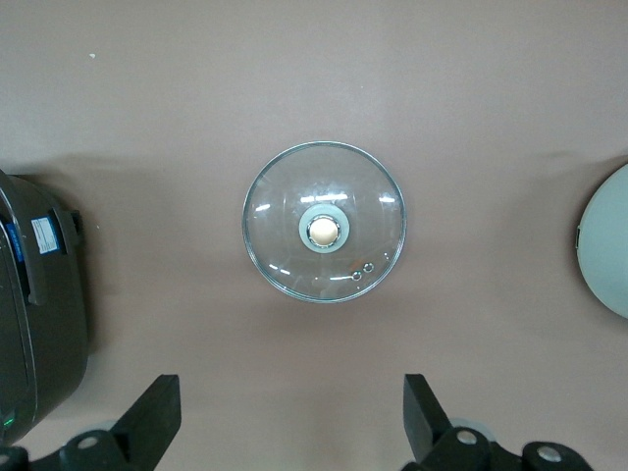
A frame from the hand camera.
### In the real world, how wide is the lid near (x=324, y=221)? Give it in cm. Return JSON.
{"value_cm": 23.9}

